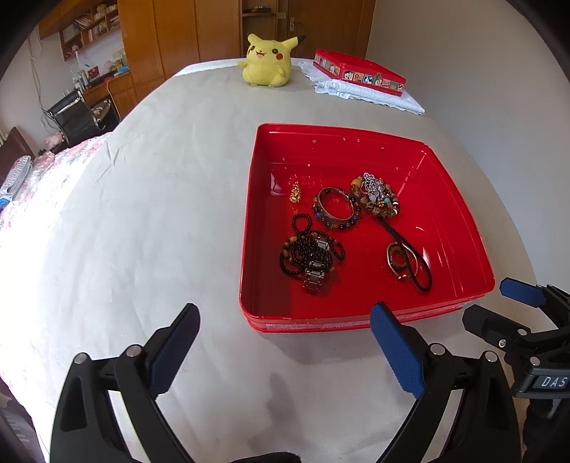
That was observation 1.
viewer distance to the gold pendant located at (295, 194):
10.5 inches
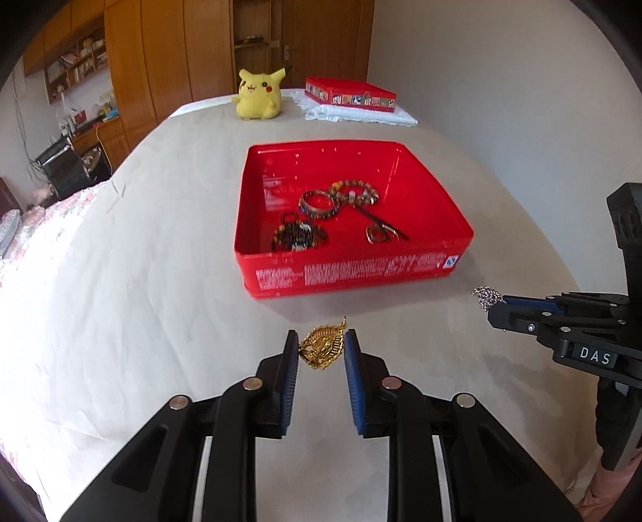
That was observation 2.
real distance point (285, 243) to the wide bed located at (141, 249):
8.4 inches
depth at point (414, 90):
53.6 inches
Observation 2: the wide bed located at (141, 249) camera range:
11.0 inches
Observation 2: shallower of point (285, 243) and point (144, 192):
point (285, 243)
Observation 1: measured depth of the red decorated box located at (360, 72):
17.6 inches
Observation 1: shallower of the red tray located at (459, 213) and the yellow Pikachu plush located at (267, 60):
the red tray
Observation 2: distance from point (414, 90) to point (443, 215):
69.3 inches
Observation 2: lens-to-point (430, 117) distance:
51.6 inches
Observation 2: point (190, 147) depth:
18.6 inches
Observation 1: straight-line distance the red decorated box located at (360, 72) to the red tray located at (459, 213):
19.8 inches
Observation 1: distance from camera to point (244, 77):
18.1 inches
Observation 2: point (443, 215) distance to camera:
11.3 inches
